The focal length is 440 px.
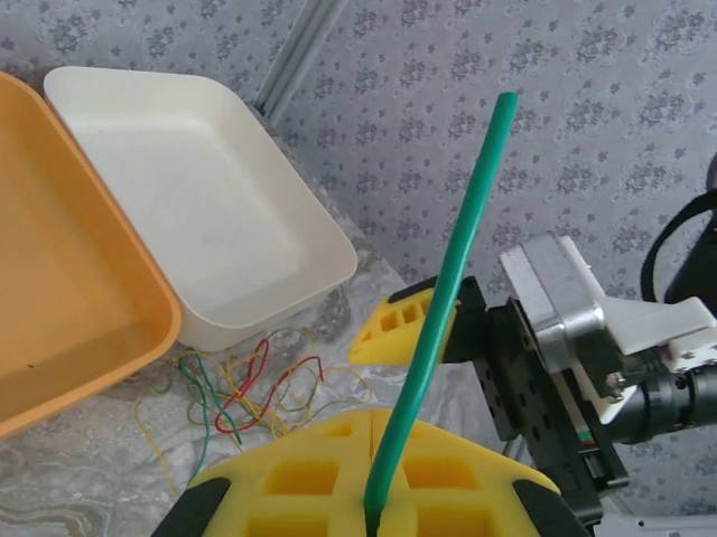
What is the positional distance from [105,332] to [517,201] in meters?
0.570

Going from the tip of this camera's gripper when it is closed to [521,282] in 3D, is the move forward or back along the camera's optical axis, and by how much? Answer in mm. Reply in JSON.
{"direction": "forward", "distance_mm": 65}

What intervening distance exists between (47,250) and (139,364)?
0.584ft

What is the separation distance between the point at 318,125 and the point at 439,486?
810mm

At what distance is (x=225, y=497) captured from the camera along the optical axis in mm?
59

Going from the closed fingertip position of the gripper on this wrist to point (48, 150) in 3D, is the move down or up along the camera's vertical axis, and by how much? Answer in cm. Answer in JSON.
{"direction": "up", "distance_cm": 15.7}

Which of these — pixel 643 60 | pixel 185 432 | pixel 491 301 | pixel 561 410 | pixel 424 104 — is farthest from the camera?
pixel 491 301

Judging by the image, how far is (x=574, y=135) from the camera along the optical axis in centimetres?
60.4

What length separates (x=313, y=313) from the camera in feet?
1.934

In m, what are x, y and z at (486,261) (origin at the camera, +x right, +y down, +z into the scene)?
(0.204, -0.013, 0.730)

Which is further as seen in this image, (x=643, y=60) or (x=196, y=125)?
(x=196, y=125)

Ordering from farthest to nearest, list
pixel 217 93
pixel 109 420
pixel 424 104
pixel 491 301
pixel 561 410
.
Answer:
pixel 491 301, pixel 424 104, pixel 217 93, pixel 109 420, pixel 561 410

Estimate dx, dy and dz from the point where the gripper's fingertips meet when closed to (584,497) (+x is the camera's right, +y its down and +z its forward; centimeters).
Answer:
(8.3, 5.3, 7.4)

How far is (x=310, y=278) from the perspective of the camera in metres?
0.610

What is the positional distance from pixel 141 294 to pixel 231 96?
0.355 metres

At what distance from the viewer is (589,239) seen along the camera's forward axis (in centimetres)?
63.8

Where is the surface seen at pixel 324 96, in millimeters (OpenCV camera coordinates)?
(-71, -311, 791)

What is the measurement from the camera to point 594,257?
642 mm

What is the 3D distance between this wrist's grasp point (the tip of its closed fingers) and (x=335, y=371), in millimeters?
473

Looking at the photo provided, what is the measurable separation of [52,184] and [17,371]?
0.669 ft

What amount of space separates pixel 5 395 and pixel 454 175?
62.1 cm

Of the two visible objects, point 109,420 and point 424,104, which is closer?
point 109,420

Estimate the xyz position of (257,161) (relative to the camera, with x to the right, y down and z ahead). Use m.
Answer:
(-0.160, -0.162, 0.659)

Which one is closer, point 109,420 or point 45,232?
point 109,420

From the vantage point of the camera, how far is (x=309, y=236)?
64.2 cm

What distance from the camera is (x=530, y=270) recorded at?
0.523 ft

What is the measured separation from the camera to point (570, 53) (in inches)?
22.59
